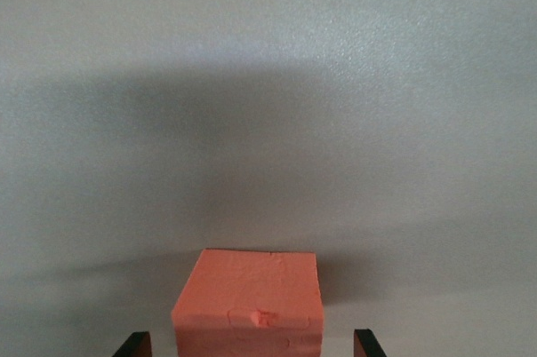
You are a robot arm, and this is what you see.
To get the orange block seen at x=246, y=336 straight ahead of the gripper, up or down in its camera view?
up
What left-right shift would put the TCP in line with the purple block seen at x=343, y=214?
There isn't a purple block in this view.
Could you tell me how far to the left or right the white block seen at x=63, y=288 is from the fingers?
The camera can't see the white block from here.
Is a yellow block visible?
no
